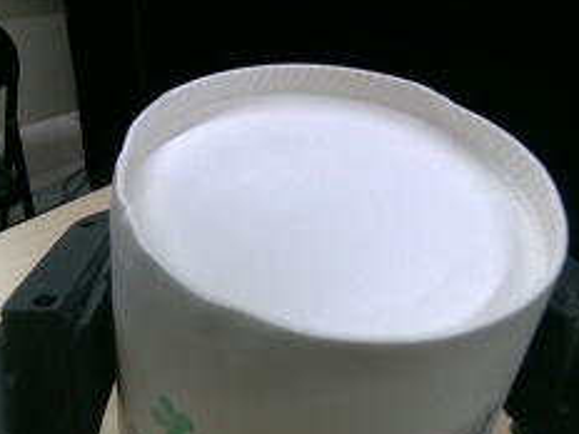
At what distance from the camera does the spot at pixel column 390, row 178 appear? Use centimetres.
It's about 7.8 cm away.
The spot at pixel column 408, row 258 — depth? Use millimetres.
Roughly 67 mm.
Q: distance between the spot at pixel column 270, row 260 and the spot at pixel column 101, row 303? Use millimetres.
Close to 30 mm.
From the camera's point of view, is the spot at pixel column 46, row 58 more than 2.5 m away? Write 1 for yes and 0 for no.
0
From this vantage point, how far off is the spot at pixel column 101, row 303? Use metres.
The depth is 0.077 m.
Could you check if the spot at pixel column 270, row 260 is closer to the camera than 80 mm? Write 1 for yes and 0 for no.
1
